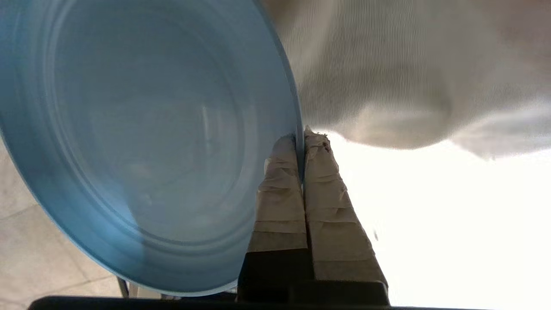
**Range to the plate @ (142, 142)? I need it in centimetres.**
The camera is 18.7 cm from the plate @ (142, 142).

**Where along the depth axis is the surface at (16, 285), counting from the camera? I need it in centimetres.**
Somewhere near 109.5 cm.

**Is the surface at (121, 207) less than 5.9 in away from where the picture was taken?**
No.

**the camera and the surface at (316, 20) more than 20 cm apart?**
No.

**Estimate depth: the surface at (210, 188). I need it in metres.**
Approximately 0.183 m.

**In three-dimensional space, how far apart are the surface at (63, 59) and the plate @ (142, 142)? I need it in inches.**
Straight line: 2.6 in.

